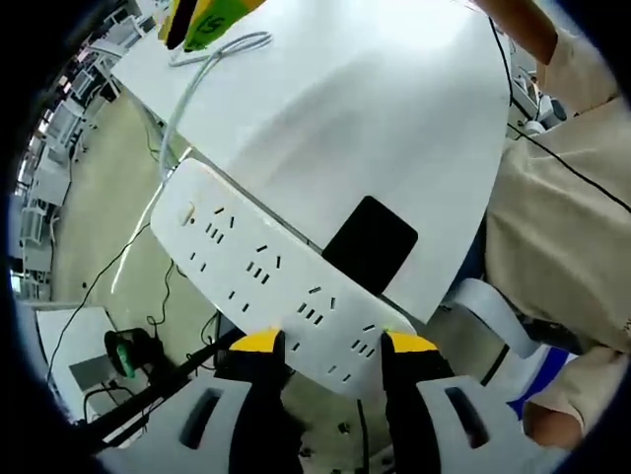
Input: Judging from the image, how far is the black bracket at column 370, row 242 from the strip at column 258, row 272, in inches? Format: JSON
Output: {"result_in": 3.0}
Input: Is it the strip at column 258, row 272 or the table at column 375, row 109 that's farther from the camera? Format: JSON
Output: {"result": "table"}
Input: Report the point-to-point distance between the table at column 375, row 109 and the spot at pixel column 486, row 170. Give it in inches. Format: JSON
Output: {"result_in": 5.0}
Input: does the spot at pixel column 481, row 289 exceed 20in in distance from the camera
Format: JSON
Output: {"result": false}
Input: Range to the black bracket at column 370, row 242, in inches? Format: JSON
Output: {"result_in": 5.5}
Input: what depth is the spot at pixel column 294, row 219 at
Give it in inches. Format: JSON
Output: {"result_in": 5.6}
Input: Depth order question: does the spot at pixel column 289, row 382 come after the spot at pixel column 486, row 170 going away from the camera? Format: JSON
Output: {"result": true}
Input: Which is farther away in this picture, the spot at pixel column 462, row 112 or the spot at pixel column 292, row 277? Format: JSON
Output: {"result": "spot at pixel column 462, row 112"}
